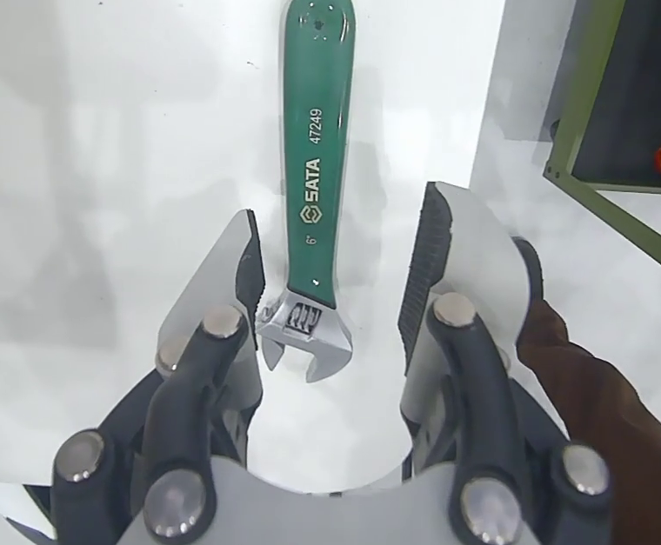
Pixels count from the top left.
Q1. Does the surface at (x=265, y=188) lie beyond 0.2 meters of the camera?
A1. no

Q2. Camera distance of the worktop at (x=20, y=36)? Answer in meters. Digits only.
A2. 0.123

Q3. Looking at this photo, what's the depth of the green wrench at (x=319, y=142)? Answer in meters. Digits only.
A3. 0.133

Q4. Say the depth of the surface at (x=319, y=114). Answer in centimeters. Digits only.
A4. 12.8

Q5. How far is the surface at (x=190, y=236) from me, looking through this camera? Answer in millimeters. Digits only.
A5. 164

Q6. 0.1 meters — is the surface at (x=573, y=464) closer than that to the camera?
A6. yes

